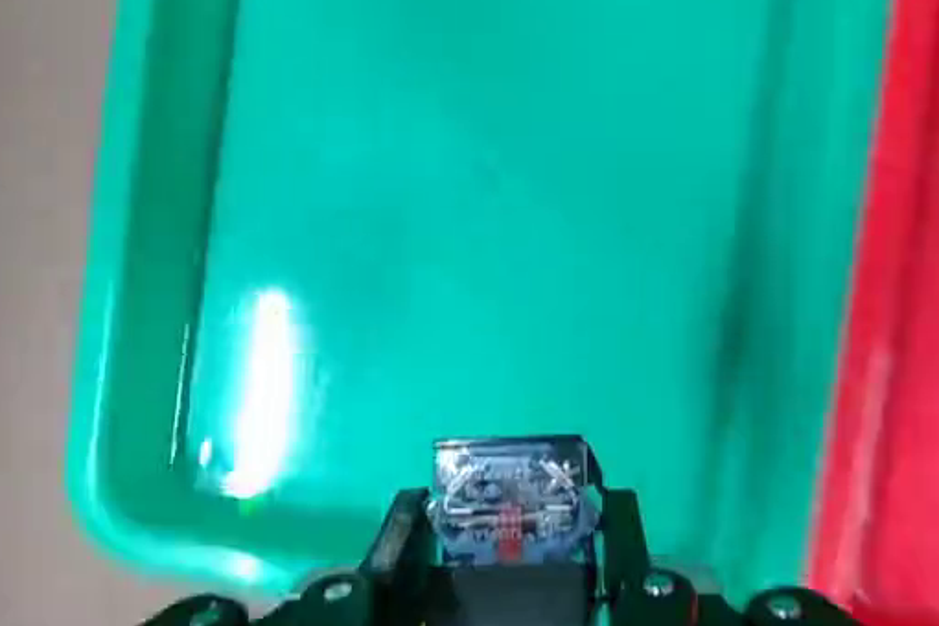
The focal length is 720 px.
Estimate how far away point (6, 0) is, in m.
0.29
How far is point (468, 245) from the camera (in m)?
0.27
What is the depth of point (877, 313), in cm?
23.7
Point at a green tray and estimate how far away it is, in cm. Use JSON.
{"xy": [490, 109], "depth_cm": 26.8}
